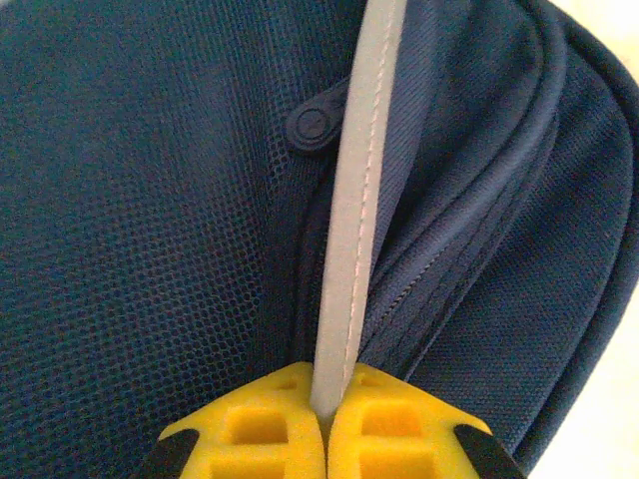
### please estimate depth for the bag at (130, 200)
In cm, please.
Roughly 11.8 centimetres from the viewpoint.

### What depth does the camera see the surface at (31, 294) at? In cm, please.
Estimated at 10.5 centimetres.

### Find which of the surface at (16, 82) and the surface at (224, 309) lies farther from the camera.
The surface at (16, 82) is the farther one.

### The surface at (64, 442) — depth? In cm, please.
Approximately 9.5 centimetres.

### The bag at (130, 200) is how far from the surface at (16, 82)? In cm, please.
Estimated: 6.5 centimetres.

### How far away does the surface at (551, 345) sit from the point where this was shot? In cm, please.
I'd say 11.4 centimetres.

